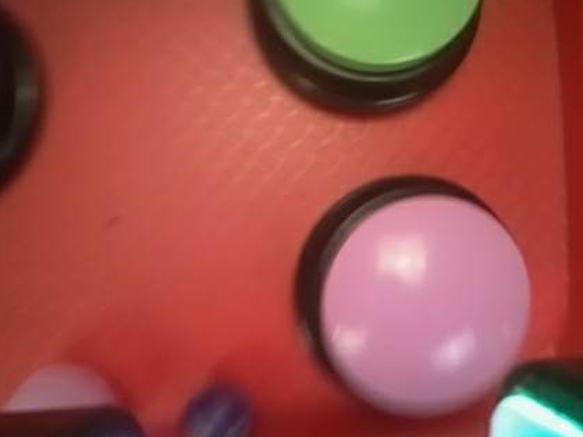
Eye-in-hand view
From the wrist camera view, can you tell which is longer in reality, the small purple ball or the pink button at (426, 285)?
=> The pink button.
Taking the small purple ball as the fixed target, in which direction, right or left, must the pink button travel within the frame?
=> Left.
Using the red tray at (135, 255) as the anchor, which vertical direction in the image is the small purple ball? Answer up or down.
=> Down.
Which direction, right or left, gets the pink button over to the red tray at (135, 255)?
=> Left.
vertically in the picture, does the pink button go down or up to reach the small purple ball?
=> Down.
